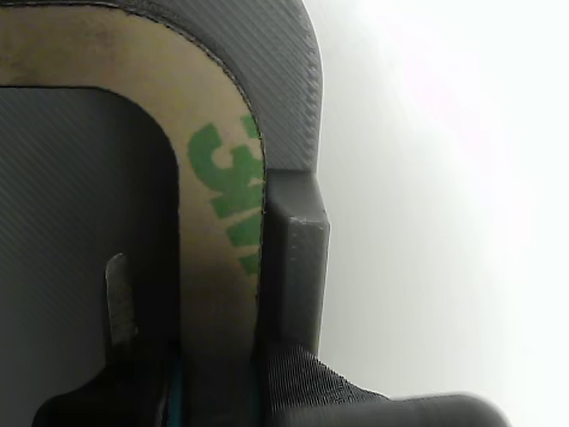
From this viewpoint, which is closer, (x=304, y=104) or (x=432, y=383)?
(x=304, y=104)

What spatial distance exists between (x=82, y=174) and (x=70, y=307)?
0.03 metres

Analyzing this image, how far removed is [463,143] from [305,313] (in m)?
0.09

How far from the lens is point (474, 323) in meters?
0.21

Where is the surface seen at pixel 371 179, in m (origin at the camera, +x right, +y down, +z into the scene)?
(0.020, -0.008, 0.194)

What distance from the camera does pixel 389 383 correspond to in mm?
215

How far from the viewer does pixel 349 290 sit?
8.04 inches

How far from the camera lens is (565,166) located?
0.20m

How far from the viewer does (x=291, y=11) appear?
0.13 meters

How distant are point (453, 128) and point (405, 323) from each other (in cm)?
5.2

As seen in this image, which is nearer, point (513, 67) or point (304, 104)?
point (304, 104)

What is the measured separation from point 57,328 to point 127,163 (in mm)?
35

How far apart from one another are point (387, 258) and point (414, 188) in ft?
0.06

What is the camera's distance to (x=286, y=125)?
132mm

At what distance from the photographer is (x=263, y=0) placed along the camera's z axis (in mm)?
125

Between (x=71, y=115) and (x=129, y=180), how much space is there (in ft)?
0.05

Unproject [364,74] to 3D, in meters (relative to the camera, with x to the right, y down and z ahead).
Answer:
(0.018, -0.031, 0.184)

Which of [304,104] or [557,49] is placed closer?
[304,104]

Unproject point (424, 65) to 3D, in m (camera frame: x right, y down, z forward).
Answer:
(0.032, -0.034, 0.184)

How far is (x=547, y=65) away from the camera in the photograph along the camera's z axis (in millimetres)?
185

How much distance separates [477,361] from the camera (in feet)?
0.70
